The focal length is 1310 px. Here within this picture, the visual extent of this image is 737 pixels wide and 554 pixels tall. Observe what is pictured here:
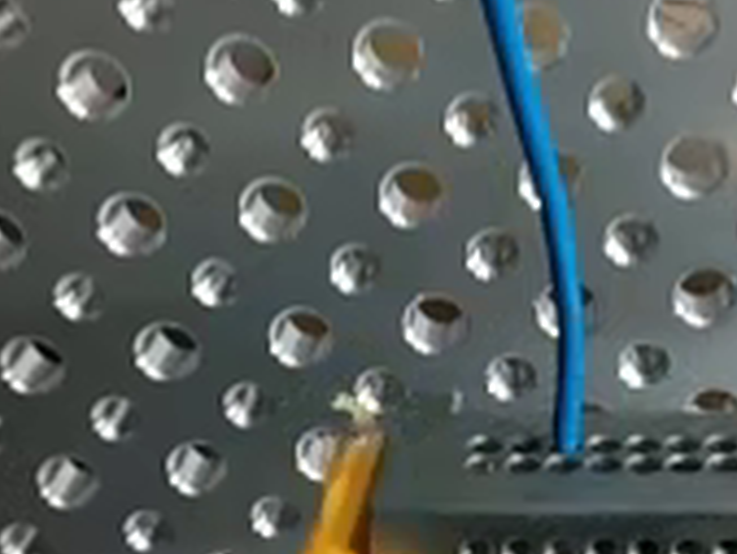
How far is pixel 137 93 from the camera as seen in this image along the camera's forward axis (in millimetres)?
188

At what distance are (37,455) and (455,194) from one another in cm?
7.8

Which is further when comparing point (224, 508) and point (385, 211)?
point (224, 508)

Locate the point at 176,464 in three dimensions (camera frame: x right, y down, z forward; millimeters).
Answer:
(-29, 29, 211)

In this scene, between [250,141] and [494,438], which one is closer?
[494,438]

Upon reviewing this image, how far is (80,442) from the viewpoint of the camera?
8.29 inches

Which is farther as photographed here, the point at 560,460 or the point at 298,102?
the point at 298,102

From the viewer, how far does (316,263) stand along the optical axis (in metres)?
0.19

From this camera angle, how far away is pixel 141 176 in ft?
0.63

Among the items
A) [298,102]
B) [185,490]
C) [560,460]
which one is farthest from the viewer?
[185,490]

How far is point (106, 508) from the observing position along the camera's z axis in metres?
0.21

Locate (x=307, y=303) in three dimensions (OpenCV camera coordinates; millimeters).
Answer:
(-9, 4, 196)

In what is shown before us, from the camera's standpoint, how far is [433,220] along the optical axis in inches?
7.44

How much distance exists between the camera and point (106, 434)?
21.0cm

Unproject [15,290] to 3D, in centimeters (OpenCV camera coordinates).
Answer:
(-5.0, 0.2, 20.2)

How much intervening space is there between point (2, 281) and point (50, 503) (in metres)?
0.04

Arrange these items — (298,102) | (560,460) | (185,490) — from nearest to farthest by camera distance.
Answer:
(560,460) < (298,102) < (185,490)

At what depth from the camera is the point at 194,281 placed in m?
0.20

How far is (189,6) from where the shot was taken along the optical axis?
0.18 meters

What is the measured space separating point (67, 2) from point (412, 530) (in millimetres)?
99

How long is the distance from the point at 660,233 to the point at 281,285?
56 millimetres

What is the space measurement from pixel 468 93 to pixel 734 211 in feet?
0.14

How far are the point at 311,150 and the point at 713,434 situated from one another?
85 millimetres
